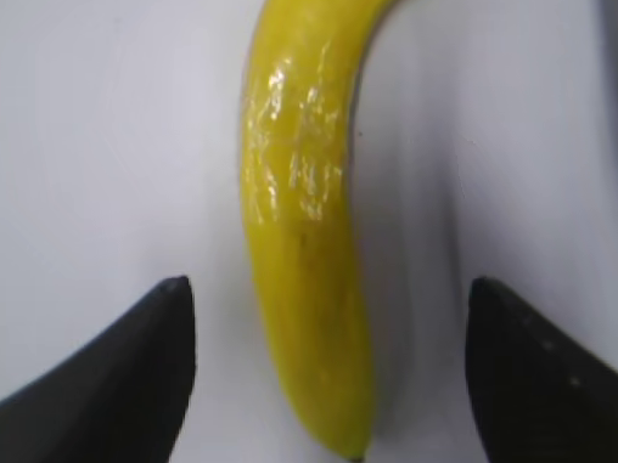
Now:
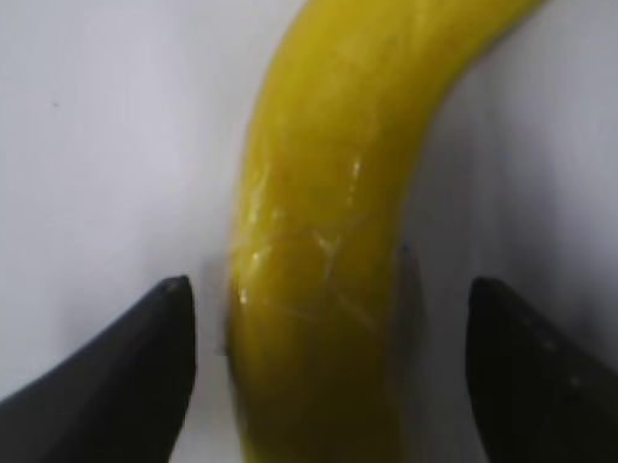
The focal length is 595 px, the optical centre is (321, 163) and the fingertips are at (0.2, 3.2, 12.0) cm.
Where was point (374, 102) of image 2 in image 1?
[335, 18]
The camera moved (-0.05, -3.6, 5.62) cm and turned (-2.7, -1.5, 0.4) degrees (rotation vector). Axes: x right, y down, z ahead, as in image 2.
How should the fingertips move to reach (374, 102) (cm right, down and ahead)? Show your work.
Match in image 1: (335, 18)
Lens distortion: small
With the camera's turn undone = (335, 18) rotated by (2.7, 1.5, -0.4) degrees = (350, -12)
Disparity in y = -12 - 102 = -114 px
Pixels from centre = -12 - 163 = -175 px
Depth = (focal length × move down - pixels from centre × move ahead) / disparity = (595 × (-3.6) - (-175) × 5.62) / (-114) = (-2142 - (-983.5)) / (-114) = -1158.5 / (-114) = 10.2 cm
Right of the camera = (x - centre x) × depth / focal length = (374 - 321) × 10.2 / 595 = 0.9 cm
Down from the camera = (y - centre y) × depth / focal length = (102 - 163) × 10.2 / 595 = -1.0 cm
Offset = (right, down, depth) - fingertips = (0.9, -1.0, 10.2) - (0.2, 3.2, 12.0) = (0.7, -4.2, -1.8) cm
Is that point where the fingertips would close? no
